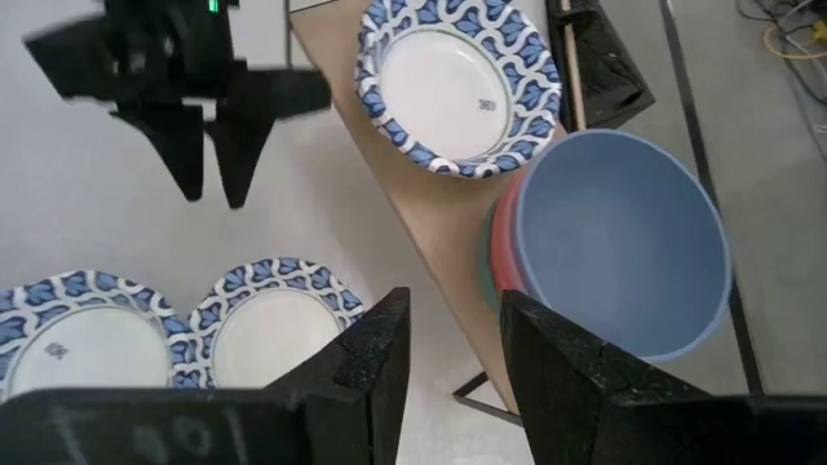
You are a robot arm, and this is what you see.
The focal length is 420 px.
Does the ray from the fingers go within 1.8 inches of the patterned bowl at pixel (455,75)?
A: No
B: Yes
Answer: A: No
By how much, and which way, is the blue bowl at pixel (622,246) off to the side of the gripper?
A: right 5.5 inches
B: left 5.5 inches
Answer: A: right 5.5 inches
Project the fingertip-to-patterned bowl at pixel (455,75) vector onto the approach axis: how long is it?
A: 12.4 inches
B: 66.2 inches
C: 37.9 inches
D: 21.7 inches
Answer: A: 12.4 inches
